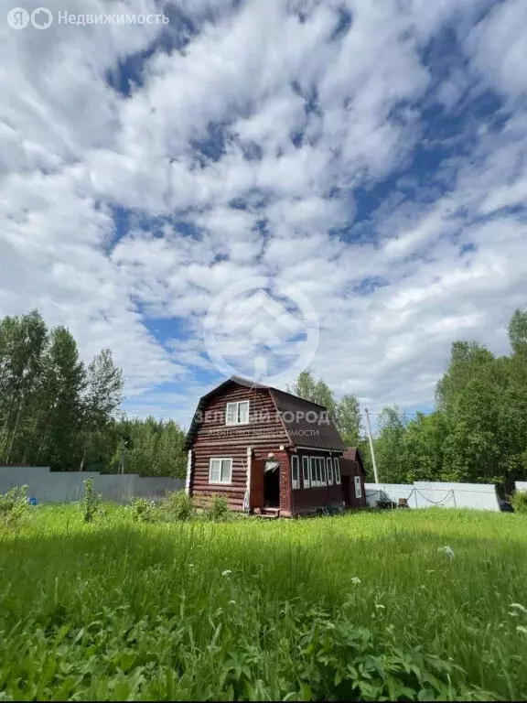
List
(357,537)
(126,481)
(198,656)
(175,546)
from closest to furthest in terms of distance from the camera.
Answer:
(198,656) < (175,546) < (357,537) < (126,481)

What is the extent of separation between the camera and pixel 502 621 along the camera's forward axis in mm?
3223

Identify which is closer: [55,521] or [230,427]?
[55,521]

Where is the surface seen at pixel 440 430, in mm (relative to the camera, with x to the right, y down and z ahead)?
(18593, 8312, 35688)

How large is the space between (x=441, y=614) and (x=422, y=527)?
8.90m

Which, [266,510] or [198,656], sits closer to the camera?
[198,656]

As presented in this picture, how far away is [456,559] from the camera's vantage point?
5473 millimetres

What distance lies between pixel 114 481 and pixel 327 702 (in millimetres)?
29234

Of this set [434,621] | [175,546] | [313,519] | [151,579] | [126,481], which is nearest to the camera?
[434,621]

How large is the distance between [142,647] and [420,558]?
15.4 feet

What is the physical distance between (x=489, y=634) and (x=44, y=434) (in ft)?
131

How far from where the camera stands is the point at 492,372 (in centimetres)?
3578

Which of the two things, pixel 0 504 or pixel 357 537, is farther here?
pixel 0 504

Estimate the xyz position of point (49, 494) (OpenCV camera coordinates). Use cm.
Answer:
(-1422, 953, 2262)

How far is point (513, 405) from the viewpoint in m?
31.2

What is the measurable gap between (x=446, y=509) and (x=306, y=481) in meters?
10.6

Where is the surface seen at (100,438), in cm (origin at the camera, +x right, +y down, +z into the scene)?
(-1802, 954, 3750)

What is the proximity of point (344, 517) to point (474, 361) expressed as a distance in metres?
31.9

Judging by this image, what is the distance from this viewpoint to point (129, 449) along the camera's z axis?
41.8 metres

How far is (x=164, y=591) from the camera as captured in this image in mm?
3693

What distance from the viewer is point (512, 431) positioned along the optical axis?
3083 centimetres

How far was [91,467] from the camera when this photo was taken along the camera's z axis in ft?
127

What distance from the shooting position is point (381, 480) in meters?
38.6
